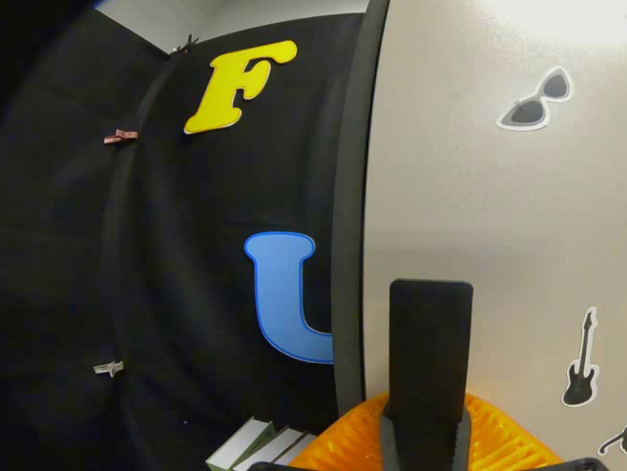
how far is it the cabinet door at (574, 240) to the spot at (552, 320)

Roughly 1.7 inches in a straight line.

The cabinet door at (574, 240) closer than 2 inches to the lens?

Nope.

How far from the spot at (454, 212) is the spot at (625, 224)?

Approximately 3.4 inches.

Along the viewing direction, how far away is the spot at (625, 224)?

Estimated at 3.6 inches.

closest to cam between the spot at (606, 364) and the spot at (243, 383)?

Closer: the spot at (606, 364)

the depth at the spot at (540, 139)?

4.4 inches or so.

